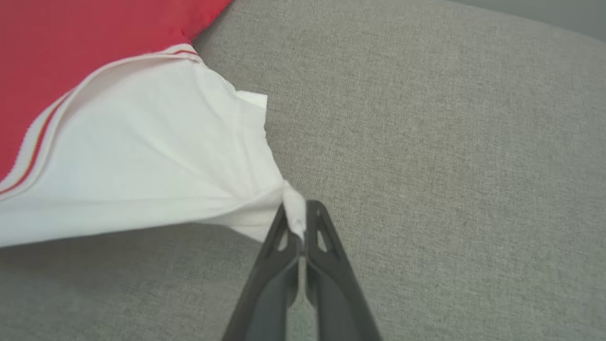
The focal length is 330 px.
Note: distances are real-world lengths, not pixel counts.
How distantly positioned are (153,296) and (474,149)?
0.20m

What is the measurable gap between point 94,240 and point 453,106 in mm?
233

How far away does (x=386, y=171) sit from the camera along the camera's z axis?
0.20 m

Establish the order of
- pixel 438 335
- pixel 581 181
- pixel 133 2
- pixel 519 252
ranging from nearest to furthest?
pixel 438 335
pixel 519 252
pixel 581 181
pixel 133 2

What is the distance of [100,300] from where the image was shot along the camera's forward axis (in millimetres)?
156

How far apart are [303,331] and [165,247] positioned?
83mm

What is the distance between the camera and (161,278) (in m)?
0.16

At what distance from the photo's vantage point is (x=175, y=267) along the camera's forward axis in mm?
164

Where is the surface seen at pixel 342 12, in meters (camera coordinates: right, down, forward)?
(0.031, -0.124, 0.261)

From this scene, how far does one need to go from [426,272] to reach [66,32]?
28.7 centimetres

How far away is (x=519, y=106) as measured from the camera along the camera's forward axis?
9.06 inches

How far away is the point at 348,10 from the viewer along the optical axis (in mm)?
263

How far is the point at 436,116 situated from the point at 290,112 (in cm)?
9.6

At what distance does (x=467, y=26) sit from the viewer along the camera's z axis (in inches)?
10.42

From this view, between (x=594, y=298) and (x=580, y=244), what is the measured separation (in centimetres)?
3.0

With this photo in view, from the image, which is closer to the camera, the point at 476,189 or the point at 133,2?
the point at 476,189

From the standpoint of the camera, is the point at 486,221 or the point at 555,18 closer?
the point at 486,221

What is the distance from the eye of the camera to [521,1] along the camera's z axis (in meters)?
0.41

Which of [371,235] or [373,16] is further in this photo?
[373,16]

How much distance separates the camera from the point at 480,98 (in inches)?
9.08

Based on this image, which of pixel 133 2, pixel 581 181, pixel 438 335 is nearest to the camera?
pixel 438 335

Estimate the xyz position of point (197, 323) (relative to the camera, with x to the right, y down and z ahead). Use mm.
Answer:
(-51, 75, 155)

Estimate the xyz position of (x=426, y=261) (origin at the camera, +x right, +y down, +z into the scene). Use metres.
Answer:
(0.066, 0.049, 0.176)
